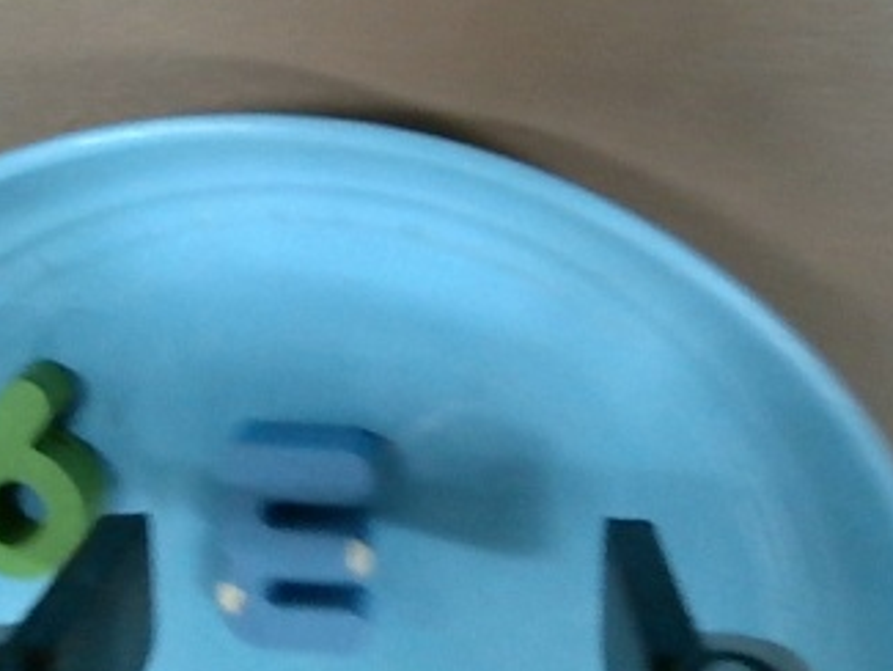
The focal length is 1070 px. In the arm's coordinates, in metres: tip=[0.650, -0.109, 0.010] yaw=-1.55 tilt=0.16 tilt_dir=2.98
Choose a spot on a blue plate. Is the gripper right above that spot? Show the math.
Blue plate: pixel (460, 270)
Where the gripper would land: (377, 572)
Gap right in the picture ≈ 0.015 m
Gap up in the picture ≈ 0.051 m
Picture right, in the arm's axes = (cos(yaw), sin(yaw)) = (cos(-1.55), sin(-1.55)) = (0.021, -1.000)
Picture up, in the arm's axes = (-sin(yaw), cos(yaw)) = (1.000, 0.021)
Move = gap right · picture right + gap up · picture up = 0.015 · (0.021, -1.000) + 0.051 · (1.000, 0.021) = (0.051, -0.014) m
New position = tip + move = (0.650, -0.109) + (0.051, -0.014) = (0.701, -0.123) m
Distance to move = √(0.051² + (-0.014)²) = 0.053 m
Lined up (within 0.02 m)? 0.053 ≥ 0.02, so no
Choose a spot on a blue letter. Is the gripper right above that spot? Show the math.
Blue letter: pixel (300, 534)
Where the gripper would land: (377, 572)
Gap right in the picture ≈ -0.011 m
Gap up in the picture ≈ 0.008 m
Picture right, in the arm's axes = (cos(yaw), sin(yaw)) = (cos(-1.55), sin(-1.55)) = (0.021, -1.000)
Picture up, in the arm's axes = (-sin(yaw), cos(yaw)) = (1.000, 0.021)
Move = gap right · picture right + gap up · picture up = -0.011 · (0.021, -1.000) + 0.008 · (1.000, 0.021) = (0.008, 0.011) m
New position = tip + move = (0.650, -0.109) + (0.008, 0.011) = (0.658, -0.098) m
Distance to move = √(0.008² + 0.011²) = 0.014 m
Lined up (within 0.02 m)? 0.014 < 0.02, so yes
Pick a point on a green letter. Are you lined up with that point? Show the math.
Green letter: pixel (15, 477)
Where the gripper would land: (377, 572)
Gap right in the picture ≈ -0.056 m
Gap up in the picture ≈ 0.018 m
Picture right, in the arm's axes = (cos(yaw), sin(yaw)) = (cos(-1.55), sin(-1.55)) = (0.021, -1.000)
Picture up, in the arm's axes = (-sin(yaw), cos(yaw)) = (1.000, 0.021)
Move = gap right · picture right + gap up · picture up = -0.056 · (0.021, -1.000) + 0.018 · (1.000, 0.021) = (0.017, 0.056) m
New position = tip + move = (0.650, -0.109) + (0.017, 0.056) = (0.667, -0.053) m
Distance to move = √(0.017² + 0.056²) = 0.059 m
Lined up (within 0.02 m)? 0.059 ≥ 0.02, so no
